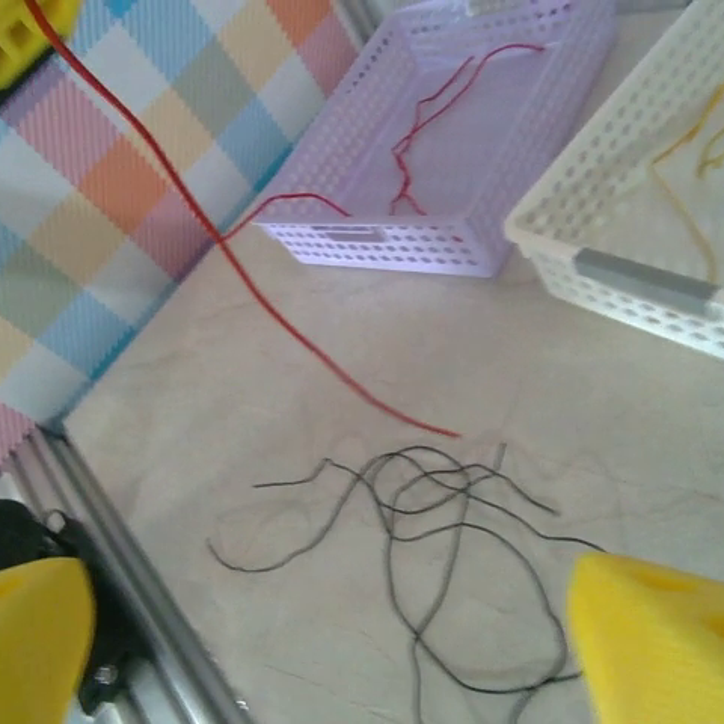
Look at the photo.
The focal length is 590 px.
The left/right displacement of the white basket located at column 598, row 267 relative to the tool tip is 160 mm right.
The white basket located at column 598, row 267 sits 341 mm from the camera.
